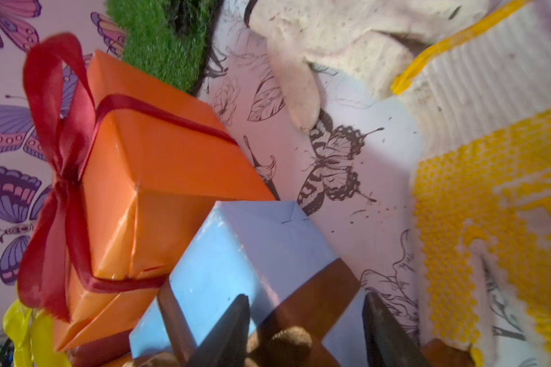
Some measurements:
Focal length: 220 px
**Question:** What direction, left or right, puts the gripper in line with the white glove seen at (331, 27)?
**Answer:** right

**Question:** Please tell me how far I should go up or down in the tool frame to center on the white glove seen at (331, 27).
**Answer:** 112 mm up

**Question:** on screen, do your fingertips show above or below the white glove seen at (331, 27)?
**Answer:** below

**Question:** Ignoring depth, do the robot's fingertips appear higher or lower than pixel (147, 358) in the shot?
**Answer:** higher

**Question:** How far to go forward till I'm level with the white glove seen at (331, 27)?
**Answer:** around 152 mm

